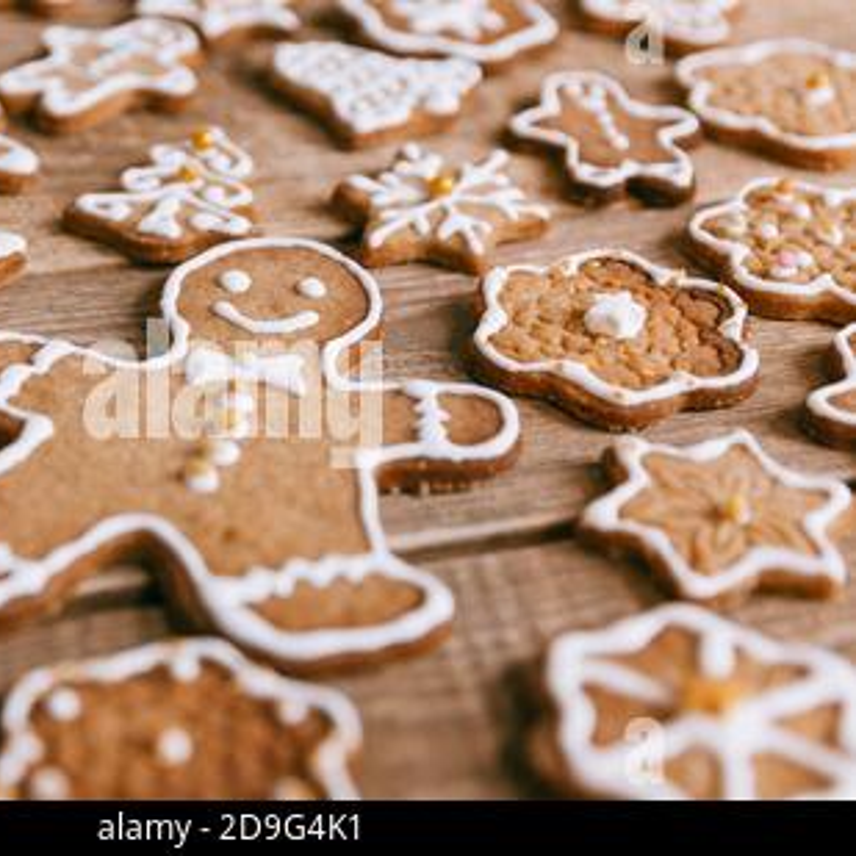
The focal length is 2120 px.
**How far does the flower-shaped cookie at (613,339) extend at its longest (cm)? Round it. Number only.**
5

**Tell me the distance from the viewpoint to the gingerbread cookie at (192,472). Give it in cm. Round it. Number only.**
35

